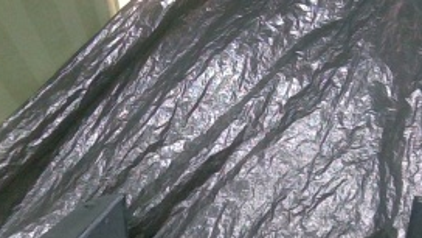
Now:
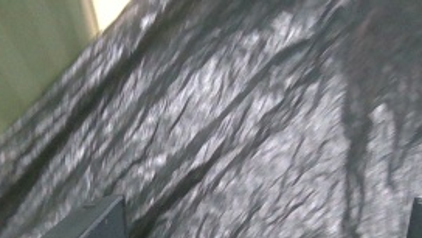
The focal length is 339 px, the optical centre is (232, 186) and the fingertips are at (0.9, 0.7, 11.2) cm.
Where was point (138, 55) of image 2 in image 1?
[157, 37]
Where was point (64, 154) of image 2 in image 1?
[76, 138]
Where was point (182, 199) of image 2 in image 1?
[200, 188]
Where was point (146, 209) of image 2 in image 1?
[161, 198]
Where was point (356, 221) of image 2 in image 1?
[391, 214]
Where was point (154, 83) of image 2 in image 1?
[173, 66]
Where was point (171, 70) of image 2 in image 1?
[191, 53]
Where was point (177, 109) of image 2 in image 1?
[196, 93]
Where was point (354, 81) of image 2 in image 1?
[387, 65]
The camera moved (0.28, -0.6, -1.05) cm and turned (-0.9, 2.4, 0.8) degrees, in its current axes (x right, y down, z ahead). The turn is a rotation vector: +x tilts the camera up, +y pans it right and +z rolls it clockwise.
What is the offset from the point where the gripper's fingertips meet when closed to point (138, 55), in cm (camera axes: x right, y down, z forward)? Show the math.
Same point in image 1: (157, 37)
Lens distortion: small
Corrected for the turn = (157, 37) rotated by (0.9, -2.4, -0.8) degrees = (139, 30)
Parallax in y = 30 - 55 = -25 px
Pixels from centre = 30 - 186 = -156 px
Depth = (focal length * move down - pixels from centre * move ahead) / parallax = (339 * (-0.6) - (-156) * (-1.05)) / (-25) = (-203.4 - 163.8) / (-25) = -367.2 / (-25) = 14.7 cm
Right of the camera = (x - centre x) * depth / focal length = (138 - 232) * 14.7 / 339 = -4.1 cm
Down from the camera = (y - centre y) * depth / focal length = (55 - 186) * 14.7 / 339 = -5.7 cm
Offset = (right, down, depth) - fingertips = (-4.1, -5.7, 14.7) - (0.9, 0.7, 11.2) = (-5.0, -6.4, 3.5) cm
If I closed now, would that point be between the fingertips? no
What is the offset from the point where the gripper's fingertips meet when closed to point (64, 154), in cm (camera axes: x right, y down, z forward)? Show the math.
Same point in image 1: (76, 138)
Lens distortion: small
Corrected for the turn = (76, 138) rotated by (0.9, -2.4, -0.8) degrees = (57, 134)
Parallax in y = 134 - 154 = -20 px
Pixels from centre = 134 - 186 = -52 px
Depth = (focal length * move down - pixels from centre * move ahead) / parallax = (339 * (-0.6) - (-52) * (-1.05)) / (-20) = (-203.4 - 54.6) / (-20) = -258 / (-20) = 12.9 cm
Right of the camera = (x - centre x) * depth / focal length = (64 - 232) * 12.9 / 339 = -6.4 cm
Down from the camera = (y - centre y) * depth / focal length = (154 - 186) * 12.9 / 339 = -1.2 cm
Offset = (right, down, depth) - fingertips = (-6.4, -1.2, 12.9) - (0.9, 0.7, 11.2) = (-7.3, -1.9, 1.7) cm
If I closed now, would that point be between the fingertips? no
